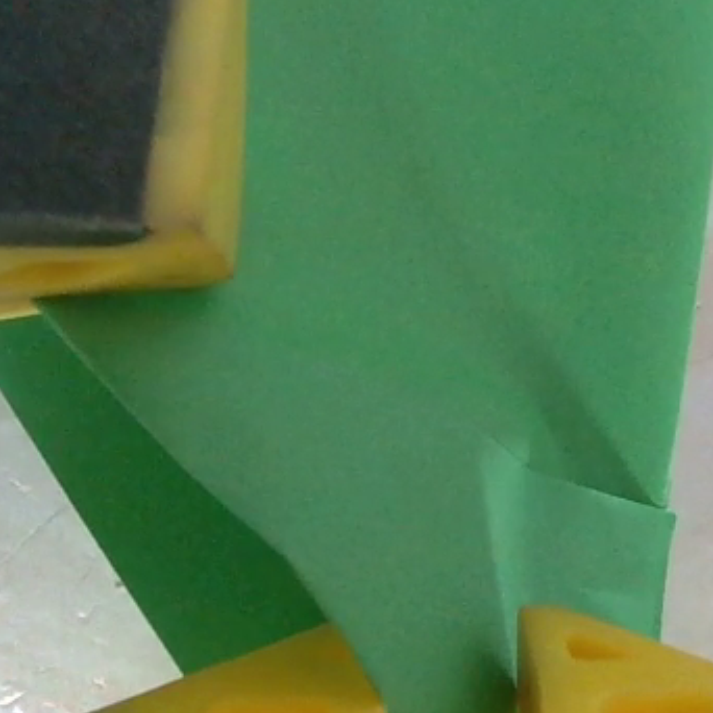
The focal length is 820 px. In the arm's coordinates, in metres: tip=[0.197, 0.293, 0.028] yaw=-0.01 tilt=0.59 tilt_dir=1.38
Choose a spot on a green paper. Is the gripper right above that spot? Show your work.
Green paper: at (424, 392)
Where the gripper would land: (468, 648)
Offset right in the image ≈ -0.004 m
Offset up in the image ≈ 0.030 m
Image right, in the arm's axes = (cos(yaw), sin(yaw)) = (cos(-0.01), sin(-0.01)) = (1.000, -0.010)
Image up, in the arm's axes = (-sin(yaw), cos(yaw)) = (0.010, 1.000)
Move = offset right × image right + offset up × image up = -0.004 × (1.000, -0.010) + 0.030 × (0.010, 1.000) = (-0.004, 0.030) m
Target = tip + move = (0.197, 0.293) + (-0.004, 0.030) = (0.193, 0.323) m
Distance to move = √((-0.004)² + 0.030²) = 0.030 m
Lined up (within 0.02 m)? 0.030 ≥ 0.02, so no
